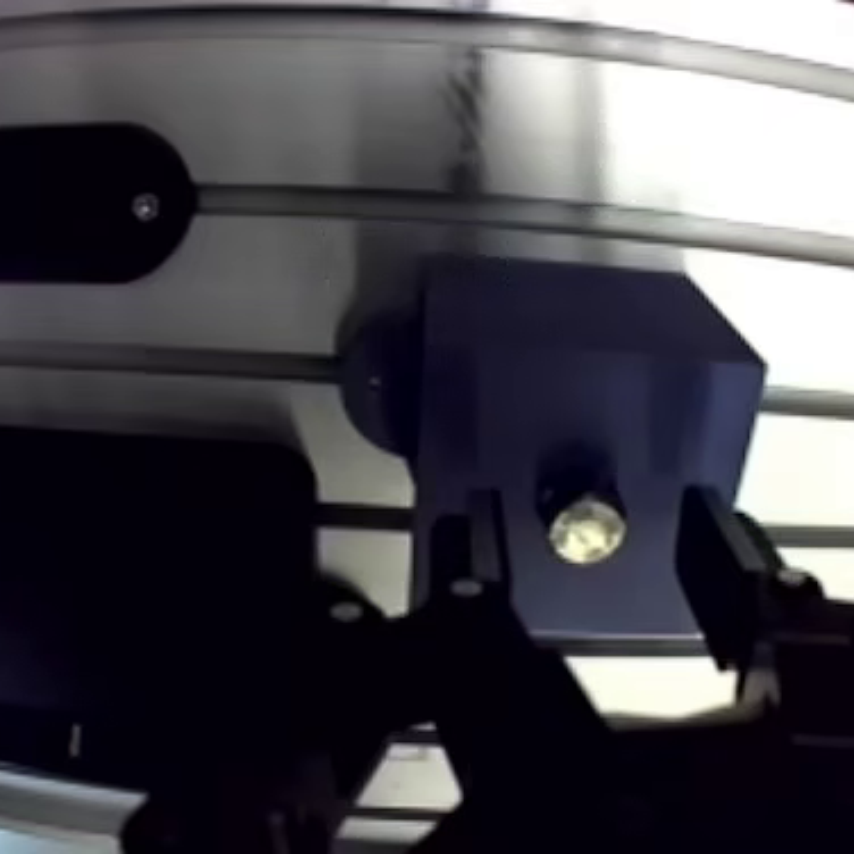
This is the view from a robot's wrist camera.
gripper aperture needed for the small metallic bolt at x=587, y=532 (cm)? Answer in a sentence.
A grasp on the small metallic bolt at x=587, y=532 requires a jaw opening of about 1.6 cm.
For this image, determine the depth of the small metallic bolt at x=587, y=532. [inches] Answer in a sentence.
The small metallic bolt at x=587, y=532 appears at a camera distance of 7.4 in.
